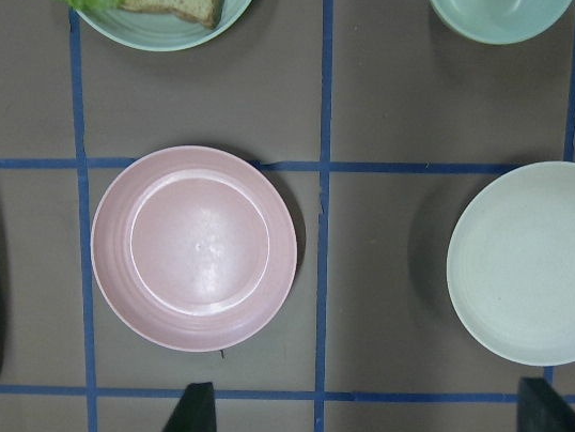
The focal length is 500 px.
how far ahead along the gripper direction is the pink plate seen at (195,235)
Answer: Around 34.7cm
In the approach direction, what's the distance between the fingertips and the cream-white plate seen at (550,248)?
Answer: Around 34.3cm
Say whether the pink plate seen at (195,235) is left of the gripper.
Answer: Yep
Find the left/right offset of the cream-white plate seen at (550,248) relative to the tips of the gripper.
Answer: 21.4cm right
